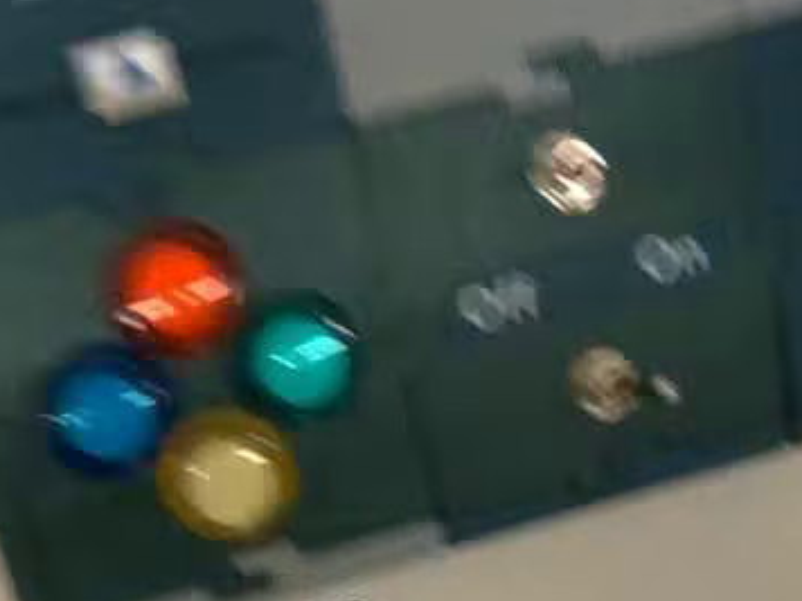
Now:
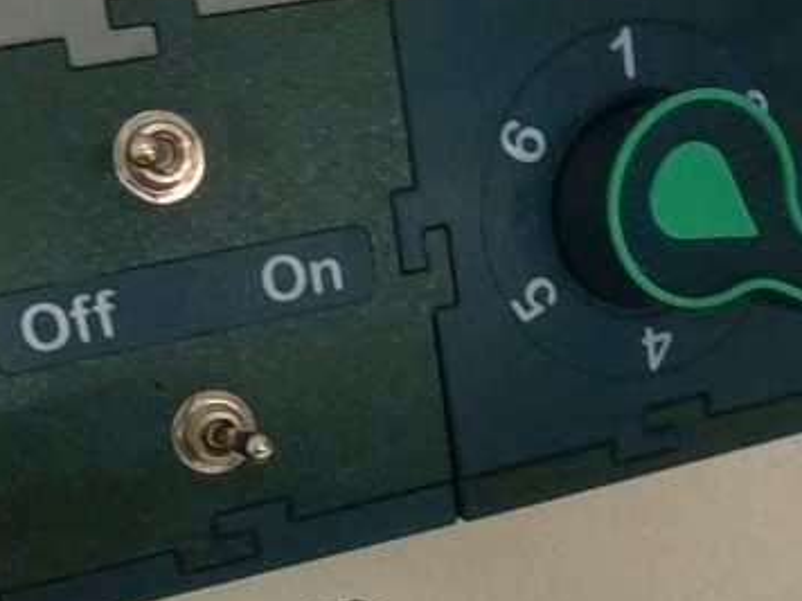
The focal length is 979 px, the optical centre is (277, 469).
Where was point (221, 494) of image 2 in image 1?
[607, 431]
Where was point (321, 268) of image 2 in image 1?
[689, 251]
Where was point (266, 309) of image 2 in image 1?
[647, 285]
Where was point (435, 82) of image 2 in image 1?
[777, 95]
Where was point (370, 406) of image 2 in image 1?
[723, 357]
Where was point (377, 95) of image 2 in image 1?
[732, 110]
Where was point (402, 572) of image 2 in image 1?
[683, 512]
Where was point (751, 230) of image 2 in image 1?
out of view
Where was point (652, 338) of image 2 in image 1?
out of view
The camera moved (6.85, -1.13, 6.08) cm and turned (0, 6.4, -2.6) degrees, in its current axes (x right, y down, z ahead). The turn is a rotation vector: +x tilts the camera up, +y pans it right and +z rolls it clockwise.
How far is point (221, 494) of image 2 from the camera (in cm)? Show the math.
Same point in image 1: (607, 431)
Lens distortion: small
With the camera's turn undone = (607, 431) rotated by (0, -6.4, 2.6) degrees = (491, 444)
Disparity in x = 491 − 221 = 270 px
Pixels from centre = 491 − 277 = 214 px
Depth = (focal length × move right − pixels from centre × move ahead) / disparity = (979 × 6.85 − 214 × 6.08) / 270 = (6706.15 − 1301.12) / 270 = 5405.03 / 270 = 20.0 cm
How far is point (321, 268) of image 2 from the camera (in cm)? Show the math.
Same point in image 1: (689, 251)
Lens distortion: small
With the camera's turn undone = (689, 251) rotated by (0, -6.4, 2.6) degrees = (575, 275)
Disparity in x = 575 − 321 = 254 px
Pixels from centre = 575 − 277 = 298 px
Depth = (focal length × move right − pixels from centre × move ahead) / disparity = (979 × 6.85 − 298 × 6.08) / 254 = (6706.15 − 1811.84) / 254 = 4894.31 / 254 = 19.3 cm
